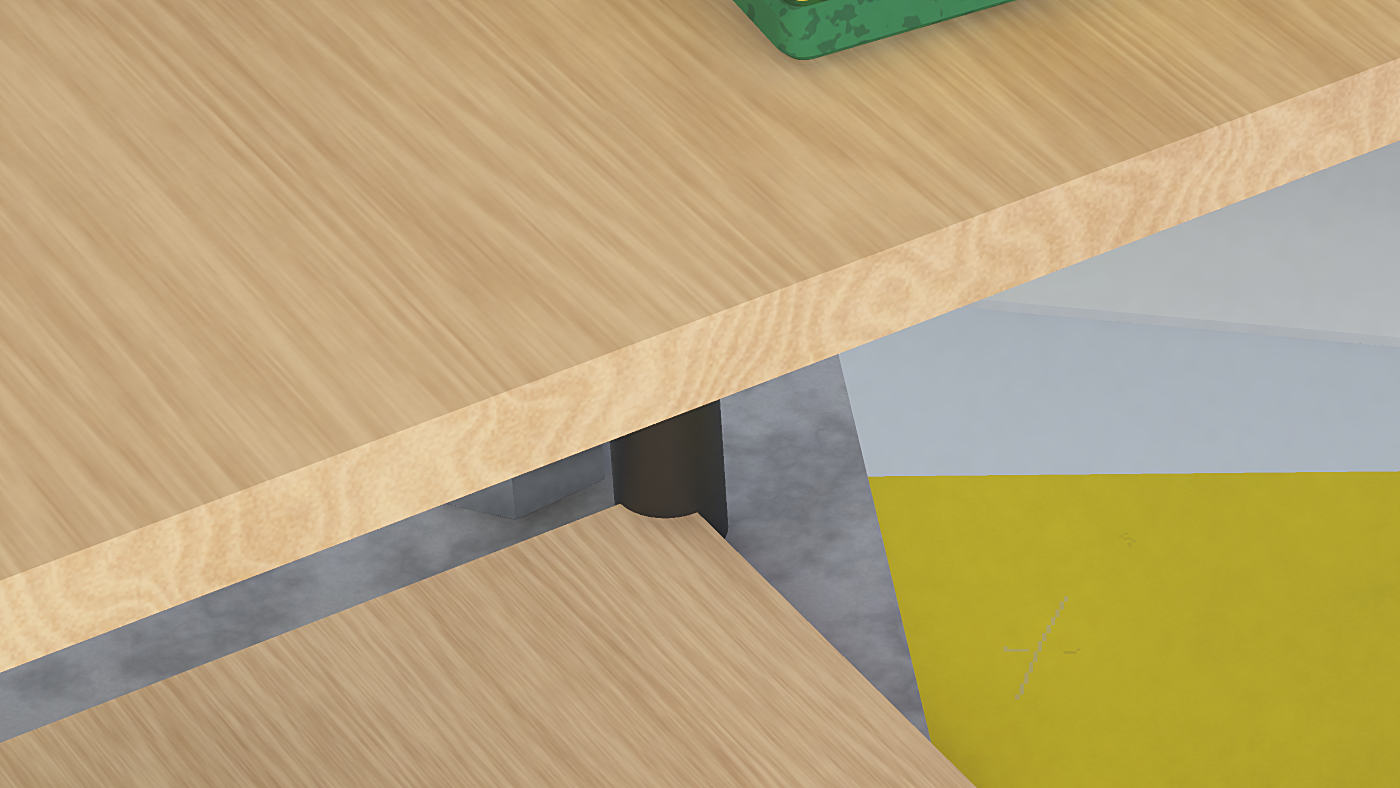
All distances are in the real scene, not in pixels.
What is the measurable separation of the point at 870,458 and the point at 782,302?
206.0 centimetres

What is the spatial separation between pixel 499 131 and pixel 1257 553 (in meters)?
0.421

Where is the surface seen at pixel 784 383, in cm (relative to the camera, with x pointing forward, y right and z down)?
(97.8, 1.5, -0.2)

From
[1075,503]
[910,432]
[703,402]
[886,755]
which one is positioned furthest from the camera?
[910,432]

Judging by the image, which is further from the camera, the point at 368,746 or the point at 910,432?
the point at 910,432

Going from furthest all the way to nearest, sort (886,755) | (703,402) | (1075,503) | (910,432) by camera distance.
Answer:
1. (910,432)
2. (1075,503)
3. (886,755)
4. (703,402)

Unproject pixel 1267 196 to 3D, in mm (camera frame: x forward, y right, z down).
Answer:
(2711, 276, -96)

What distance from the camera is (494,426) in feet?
1.621

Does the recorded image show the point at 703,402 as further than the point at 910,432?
No

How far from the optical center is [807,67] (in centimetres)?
53.4

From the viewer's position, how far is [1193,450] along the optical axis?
255.4 centimetres

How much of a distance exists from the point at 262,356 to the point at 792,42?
66mm

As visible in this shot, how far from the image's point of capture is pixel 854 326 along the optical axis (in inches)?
20.09

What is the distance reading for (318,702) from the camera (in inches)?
35.28

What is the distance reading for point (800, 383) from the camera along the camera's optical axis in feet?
3.207

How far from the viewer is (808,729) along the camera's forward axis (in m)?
0.884

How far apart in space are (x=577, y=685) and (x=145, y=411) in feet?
1.333

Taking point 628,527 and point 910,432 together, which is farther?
point 910,432

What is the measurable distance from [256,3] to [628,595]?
1.226 feet

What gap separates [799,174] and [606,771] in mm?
369

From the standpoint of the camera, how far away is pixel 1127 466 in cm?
254.6

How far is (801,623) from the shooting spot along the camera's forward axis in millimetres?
906

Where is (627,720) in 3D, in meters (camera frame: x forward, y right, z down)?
(0.888, -0.012, 0.052)
